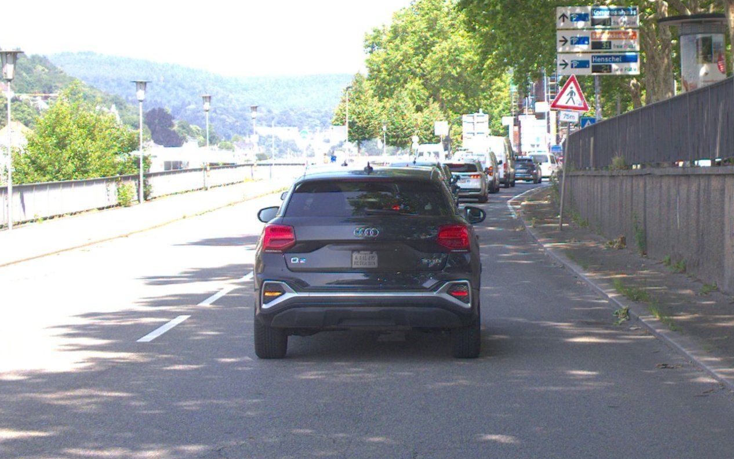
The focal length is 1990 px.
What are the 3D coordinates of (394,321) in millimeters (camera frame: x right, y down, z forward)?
(205, 681, 14874)

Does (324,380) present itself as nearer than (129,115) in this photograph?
Yes

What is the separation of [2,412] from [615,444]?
393 centimetres

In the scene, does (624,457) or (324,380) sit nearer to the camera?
(624,457)

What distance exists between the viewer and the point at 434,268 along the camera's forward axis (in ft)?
48.7

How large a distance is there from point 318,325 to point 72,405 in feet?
9.02

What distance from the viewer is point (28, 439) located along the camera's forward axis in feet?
36.2

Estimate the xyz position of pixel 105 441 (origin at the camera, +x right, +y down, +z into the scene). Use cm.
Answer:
(-145, 116, 1107)

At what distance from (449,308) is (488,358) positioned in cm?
70

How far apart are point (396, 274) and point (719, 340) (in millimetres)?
3030

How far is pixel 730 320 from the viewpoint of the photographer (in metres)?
18.3

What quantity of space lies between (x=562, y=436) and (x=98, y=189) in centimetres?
4800

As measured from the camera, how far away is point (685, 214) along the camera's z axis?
26996 mm

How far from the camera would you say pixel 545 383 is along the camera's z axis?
13.8 metres

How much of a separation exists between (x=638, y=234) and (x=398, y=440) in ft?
73.5

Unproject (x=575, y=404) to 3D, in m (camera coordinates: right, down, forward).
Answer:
(1.33, 1.11, 12.66)

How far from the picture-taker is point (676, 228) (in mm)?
28095

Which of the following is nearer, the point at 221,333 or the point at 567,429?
the point at 567,429

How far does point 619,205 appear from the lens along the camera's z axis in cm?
3803

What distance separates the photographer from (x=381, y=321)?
48.8ft

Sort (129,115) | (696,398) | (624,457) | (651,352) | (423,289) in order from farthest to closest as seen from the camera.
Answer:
(129,115)
(651,352)
(423,289)
(696,398)
(624,457)

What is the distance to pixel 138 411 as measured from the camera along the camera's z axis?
487 inches

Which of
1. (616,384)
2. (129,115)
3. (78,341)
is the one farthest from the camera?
(129,115)
